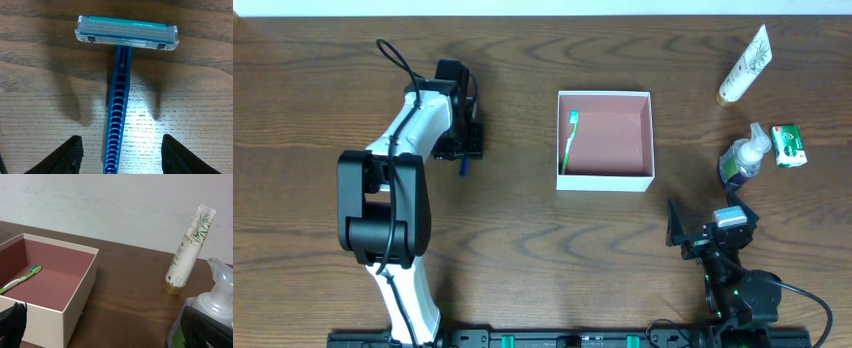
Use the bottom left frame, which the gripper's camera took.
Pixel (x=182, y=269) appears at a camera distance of 355mm.
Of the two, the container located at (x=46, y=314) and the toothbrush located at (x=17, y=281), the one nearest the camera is the container.
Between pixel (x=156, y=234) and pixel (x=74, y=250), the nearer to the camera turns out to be pixel (x=74, y=250).
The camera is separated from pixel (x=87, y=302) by 327mm.
